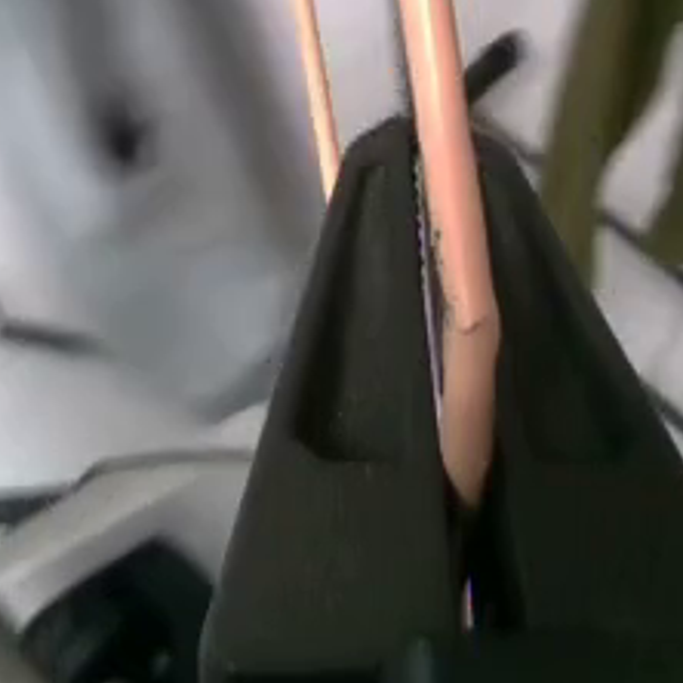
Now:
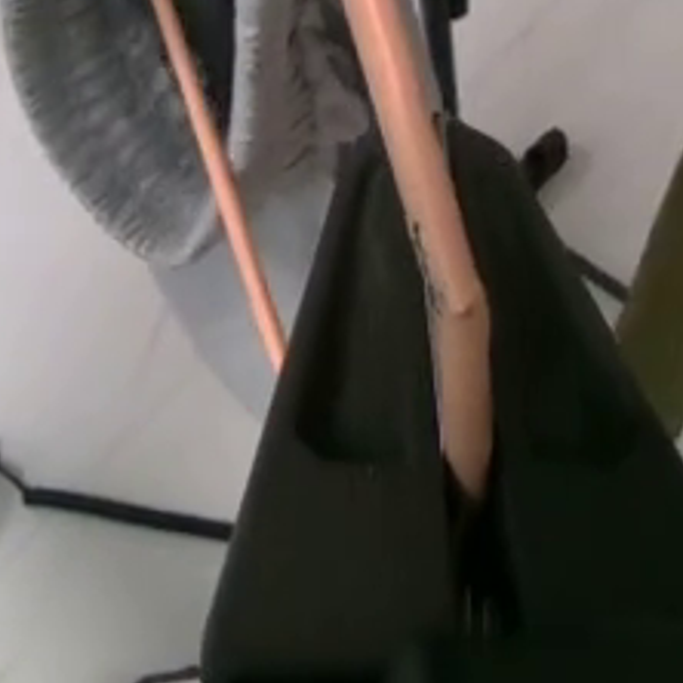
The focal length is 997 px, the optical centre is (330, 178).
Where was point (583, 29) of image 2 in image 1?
out of view
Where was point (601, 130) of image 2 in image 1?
[557, 35]
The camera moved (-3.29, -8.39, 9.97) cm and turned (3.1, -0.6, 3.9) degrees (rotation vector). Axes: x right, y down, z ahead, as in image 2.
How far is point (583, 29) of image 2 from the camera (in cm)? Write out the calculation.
In image 1: out of view, so can't triangulate
Depth by eye ≈ 139.1 cm
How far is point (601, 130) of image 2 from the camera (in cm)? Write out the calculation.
In image 1: (557, 35)
Lens distortion: small
Corrected for the turn = (557, 35) rotated by (-3.1, 0.6, -3.9) degrees = (558, 74)
Shift in y = 74 − 130 = -56 px
Pixels from centre = 74 − 178 = -104 px
Depth = (focal length × move down − pixels from centre × move ahead) / shift = (997 × (-8.39) − (-104) × 9.97) / (-56) = (-8364.83 − (-1036.88)) / (-56) = -7327.95 / (-56) = 130.9 cm
